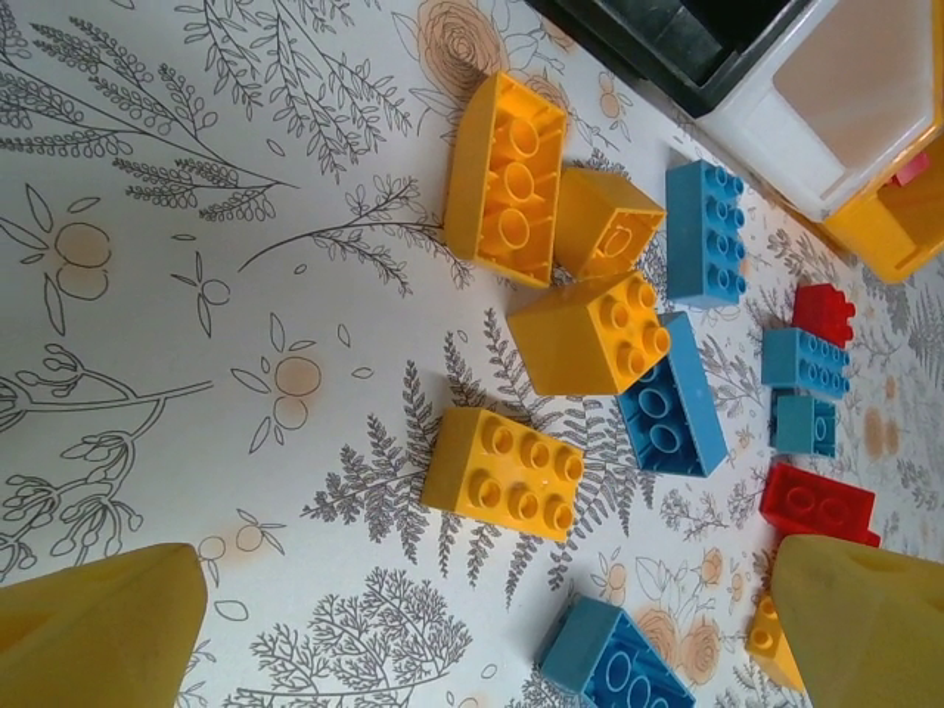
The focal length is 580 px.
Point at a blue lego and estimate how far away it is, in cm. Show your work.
Location: (670, 416)
Edges: (623, 414), (709, 388)
Apparent span = sqrt((709 - 623)**2 + (414 - 388)**2) = 90 px
True span ~ 3.6 cm
Distance from the camera = focal length * true span / apparent span = 580 * 3.6 / 90 = 23.2 cm
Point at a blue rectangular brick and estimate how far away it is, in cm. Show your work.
Location: (804, 421)
Edges: (804, 396), (804, 453)
Apparent span = 453 - 396 = 57 px
True span ~ 3.1 cm
Distance from the camera = focal length * true span / apparent span = 580 * 3.1 / 57 = 31.5 cm
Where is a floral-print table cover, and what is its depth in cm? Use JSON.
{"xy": [247, 325], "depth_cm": 15.0}
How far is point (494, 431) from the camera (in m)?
0.169
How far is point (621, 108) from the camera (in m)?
0.257
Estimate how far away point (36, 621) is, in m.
0.071
